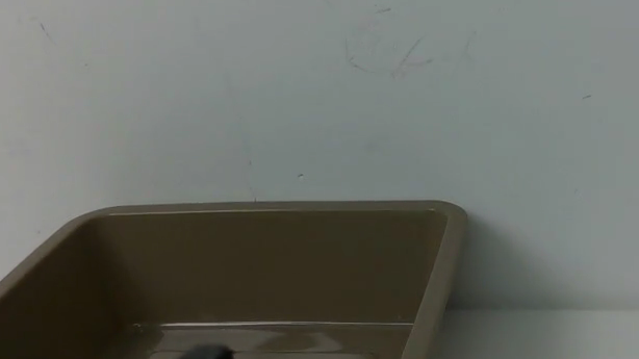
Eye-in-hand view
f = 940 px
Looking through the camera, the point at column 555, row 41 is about 61 cm away.
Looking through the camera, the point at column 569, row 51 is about 61 cm away.
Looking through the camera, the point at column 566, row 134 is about 64 cm away.
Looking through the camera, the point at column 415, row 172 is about 69 cm away.
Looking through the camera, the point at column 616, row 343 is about 64 cm away.
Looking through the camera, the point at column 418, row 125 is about 67 cm away.
